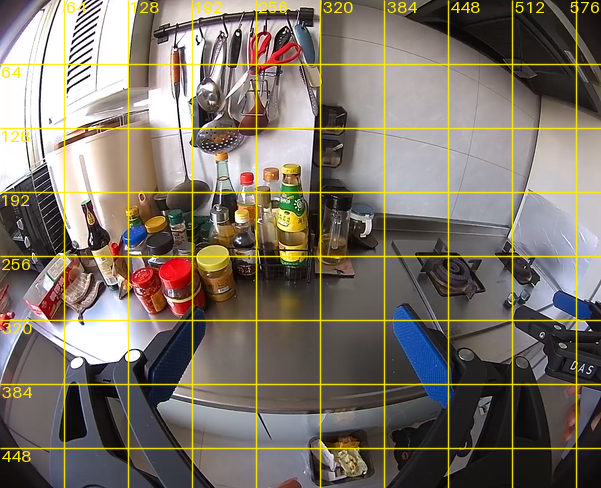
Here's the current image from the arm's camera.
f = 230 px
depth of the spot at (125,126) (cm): 39.3
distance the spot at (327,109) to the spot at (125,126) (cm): 51.9
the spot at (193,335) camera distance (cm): 9.5
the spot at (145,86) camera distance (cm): 40.8
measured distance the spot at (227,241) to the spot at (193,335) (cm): 43.2
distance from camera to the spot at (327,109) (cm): 51.9
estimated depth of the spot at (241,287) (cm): 53.5
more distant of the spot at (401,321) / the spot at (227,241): spot at (227,241)
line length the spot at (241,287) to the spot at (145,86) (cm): 60.8
